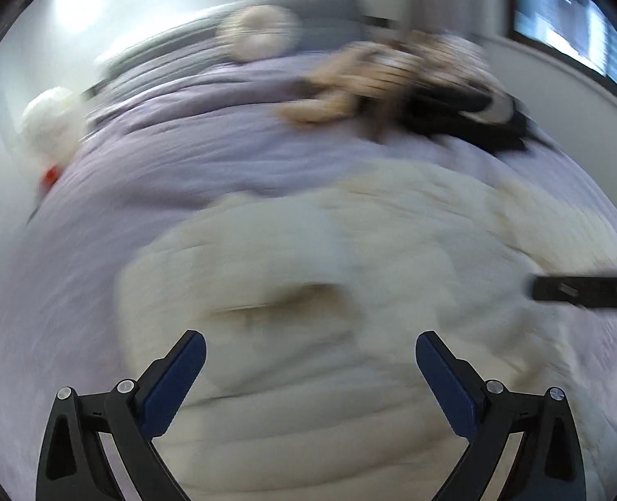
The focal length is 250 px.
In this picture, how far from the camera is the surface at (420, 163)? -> Approximately 0.315 metres.
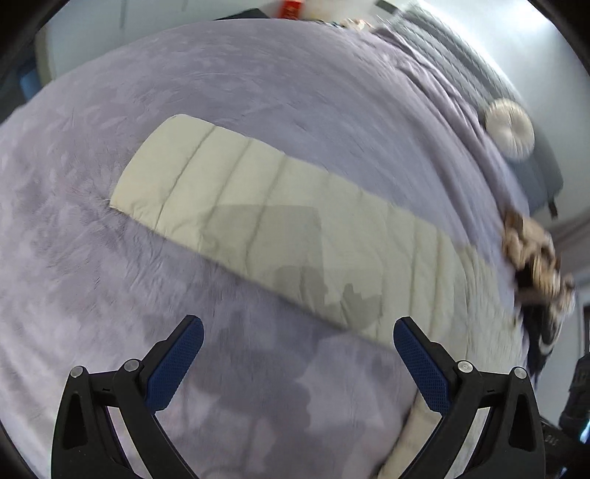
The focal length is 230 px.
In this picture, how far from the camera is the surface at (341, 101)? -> Approximately 0.315 metres.
